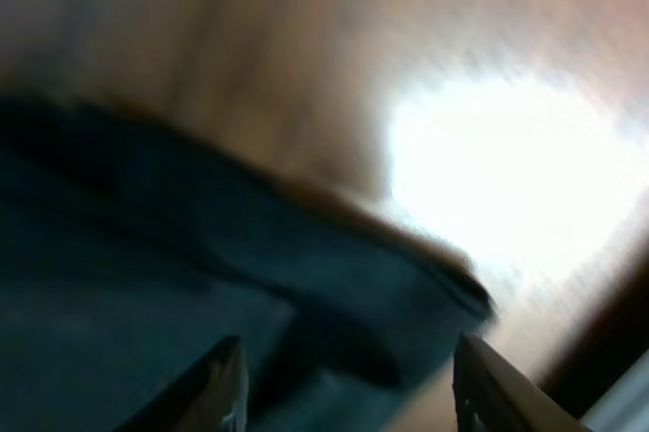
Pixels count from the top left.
horizontal and vertical gripper correction for the black fabric @ (109, 249) = Left 2.5 inches and up 0.4 inches.
forward reach from the jaw tips to the black fabric @ (109, 249) = 1.3 inches.
